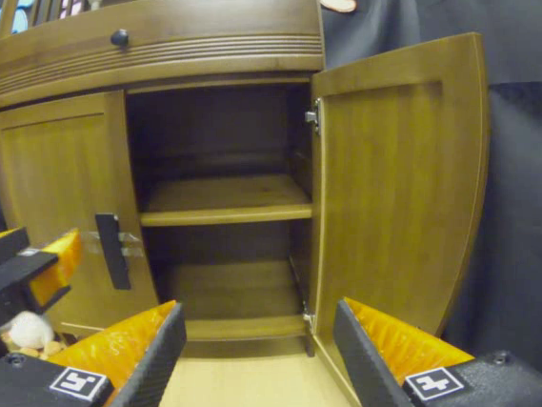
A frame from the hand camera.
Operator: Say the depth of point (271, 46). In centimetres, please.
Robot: 37.1
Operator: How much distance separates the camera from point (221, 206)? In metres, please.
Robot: 0.502
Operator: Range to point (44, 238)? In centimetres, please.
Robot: 41.9
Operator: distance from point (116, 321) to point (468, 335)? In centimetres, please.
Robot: 120.2
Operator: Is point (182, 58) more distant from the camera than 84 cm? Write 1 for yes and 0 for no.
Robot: 0
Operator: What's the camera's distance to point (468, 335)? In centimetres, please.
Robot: 91.0
